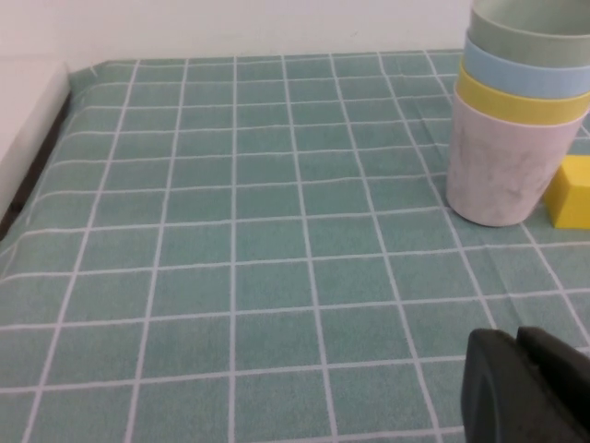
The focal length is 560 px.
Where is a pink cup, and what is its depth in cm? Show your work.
Position in the image: (504, 161)
Opposite edges: (450, 154), (553, 174)
Size in pixels = √((553 - 450)² + (174 - 154)²) = 105 px
True size ≈ 6.3 cm
Distance = focal length · true size / size in pixels = 560 · 6.3 / 105 = 33.6 cm
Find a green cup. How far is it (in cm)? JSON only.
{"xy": [558, 41], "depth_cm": 28.3}
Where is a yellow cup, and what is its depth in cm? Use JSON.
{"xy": [501, 105], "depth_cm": 31.2}
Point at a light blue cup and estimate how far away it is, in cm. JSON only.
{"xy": [517, 78], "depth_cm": 30.1}
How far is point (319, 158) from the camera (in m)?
0.448
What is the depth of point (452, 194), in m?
0.383
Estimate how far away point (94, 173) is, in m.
0.431
